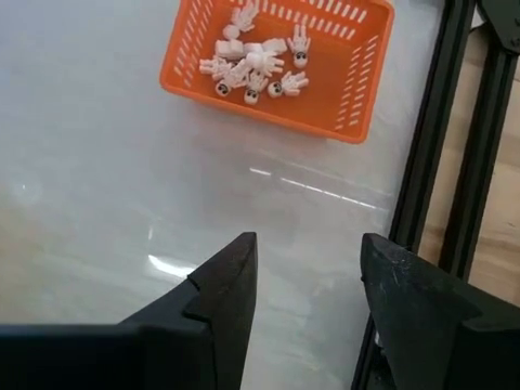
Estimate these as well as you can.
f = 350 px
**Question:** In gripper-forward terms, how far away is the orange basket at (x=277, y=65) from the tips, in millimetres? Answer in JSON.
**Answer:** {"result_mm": 216}

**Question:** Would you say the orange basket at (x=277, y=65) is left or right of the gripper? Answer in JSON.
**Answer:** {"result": "left"}

